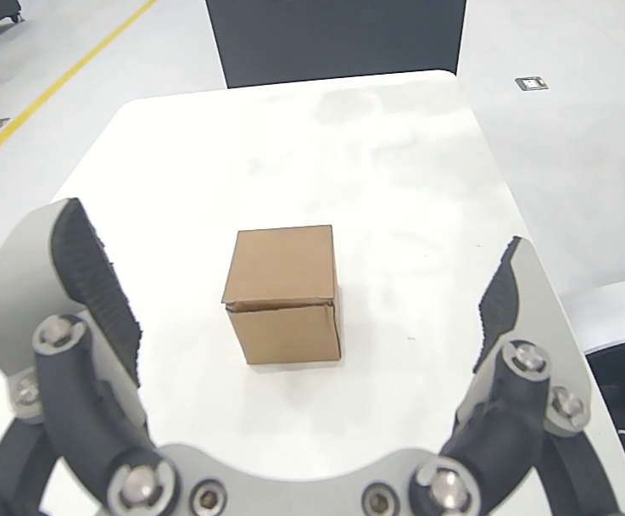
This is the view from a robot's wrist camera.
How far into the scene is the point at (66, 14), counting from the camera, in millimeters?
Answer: 3863 millimeters
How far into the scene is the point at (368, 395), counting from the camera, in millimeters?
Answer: 327 millimeters
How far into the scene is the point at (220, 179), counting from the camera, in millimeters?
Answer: 532 millimeters
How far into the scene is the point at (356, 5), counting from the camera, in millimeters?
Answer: 1078 millimeters
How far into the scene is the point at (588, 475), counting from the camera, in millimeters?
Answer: 78 millimeters
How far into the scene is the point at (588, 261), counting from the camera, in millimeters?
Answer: 1221 millimeters
